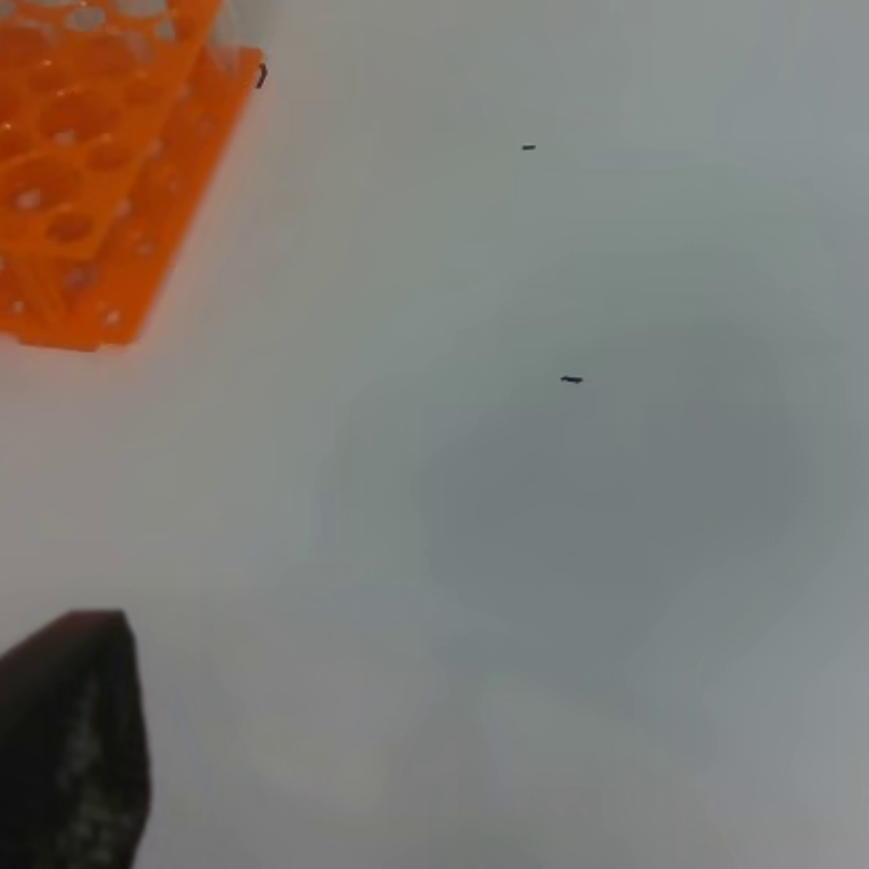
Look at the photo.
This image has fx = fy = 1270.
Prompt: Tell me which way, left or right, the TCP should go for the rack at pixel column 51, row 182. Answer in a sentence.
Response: It's left for the rack at pixel column 51, row 182.

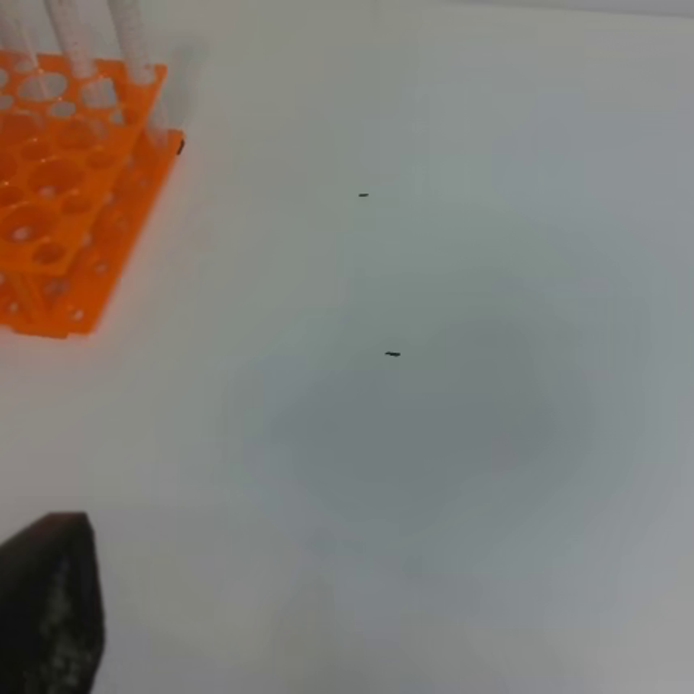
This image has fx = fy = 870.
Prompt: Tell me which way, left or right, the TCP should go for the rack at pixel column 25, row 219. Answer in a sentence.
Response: It's left for the rack at pixel column 25, row 219.

